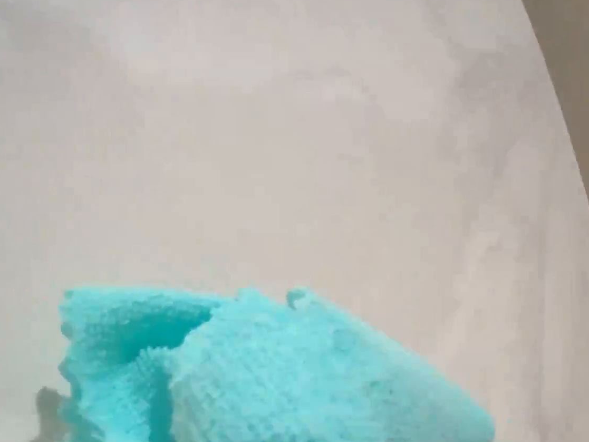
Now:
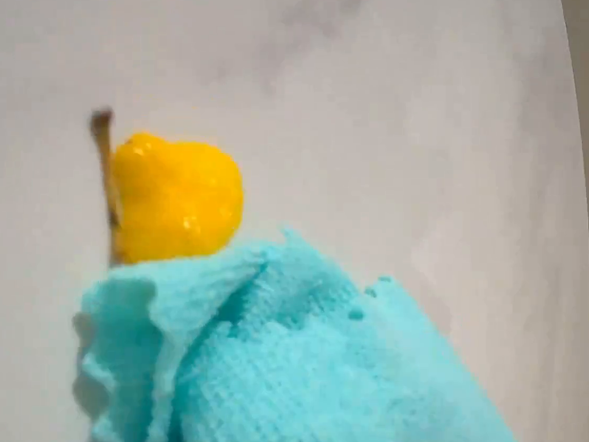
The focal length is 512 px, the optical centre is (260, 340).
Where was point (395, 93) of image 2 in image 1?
[284, 22]
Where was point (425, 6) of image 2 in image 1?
out of view
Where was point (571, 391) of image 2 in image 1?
[583, 354]
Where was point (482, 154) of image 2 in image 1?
[400, 92]
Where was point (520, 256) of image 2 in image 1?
[469, 189]
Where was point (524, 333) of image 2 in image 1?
[485, 257]
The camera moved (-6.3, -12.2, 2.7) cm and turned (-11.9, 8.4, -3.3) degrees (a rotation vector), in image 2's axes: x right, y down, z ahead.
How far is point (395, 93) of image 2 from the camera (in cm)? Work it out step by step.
Match in image 1: (284, 22)
Lens distortion: too large to triangulate
Estimated depth ~ 18.9 cm
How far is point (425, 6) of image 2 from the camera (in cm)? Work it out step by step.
Match in image 1: out of view, so can't triangulate
Estimated depth ~ 21.5 cm
